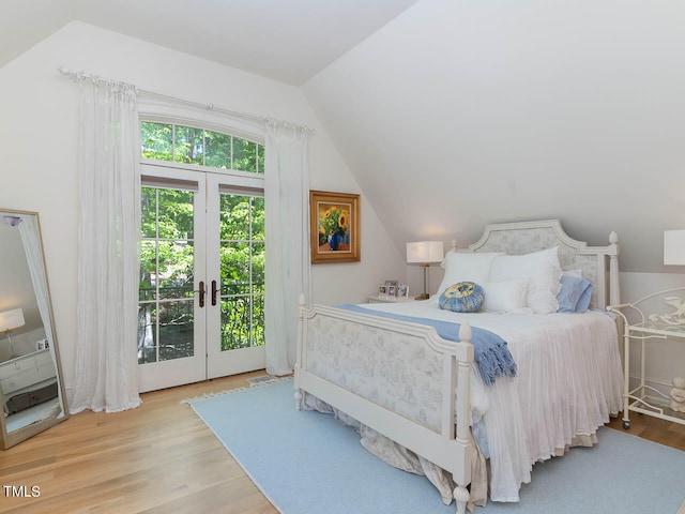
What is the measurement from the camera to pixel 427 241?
4.43 metres

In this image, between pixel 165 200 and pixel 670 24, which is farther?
pixel 165 200

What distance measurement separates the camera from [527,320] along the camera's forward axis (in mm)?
2580

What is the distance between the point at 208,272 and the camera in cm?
371

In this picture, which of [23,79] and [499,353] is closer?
[499,353]

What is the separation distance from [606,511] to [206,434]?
2.36m

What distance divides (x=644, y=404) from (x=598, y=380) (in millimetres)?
487

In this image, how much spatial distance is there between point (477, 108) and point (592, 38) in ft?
2.93

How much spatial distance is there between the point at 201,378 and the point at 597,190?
151 inches

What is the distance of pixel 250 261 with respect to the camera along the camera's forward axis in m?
4.03

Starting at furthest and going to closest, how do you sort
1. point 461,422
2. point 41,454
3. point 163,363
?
1. point 163,363
2. point 41,454
3. point 461,422

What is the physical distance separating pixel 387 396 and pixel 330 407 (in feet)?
2.91

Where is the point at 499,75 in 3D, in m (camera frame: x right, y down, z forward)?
(1.13, -1.31, 2.77)

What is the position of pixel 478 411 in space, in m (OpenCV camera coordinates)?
(0.65, 0.74, 1.83)

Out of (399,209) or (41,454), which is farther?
(399,209)

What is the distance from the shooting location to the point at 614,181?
9.44ft

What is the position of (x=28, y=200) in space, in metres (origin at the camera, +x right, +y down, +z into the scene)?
(-2.36, -0.42, 2.88)

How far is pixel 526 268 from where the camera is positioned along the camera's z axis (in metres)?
3.17

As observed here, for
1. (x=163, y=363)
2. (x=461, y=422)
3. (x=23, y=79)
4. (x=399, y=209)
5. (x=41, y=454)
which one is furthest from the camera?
(x=399, y=209)

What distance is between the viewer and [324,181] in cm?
447

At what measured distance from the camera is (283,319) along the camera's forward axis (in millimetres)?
3980

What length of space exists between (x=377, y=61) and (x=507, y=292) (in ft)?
7.27

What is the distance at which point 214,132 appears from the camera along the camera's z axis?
3816 millimetres
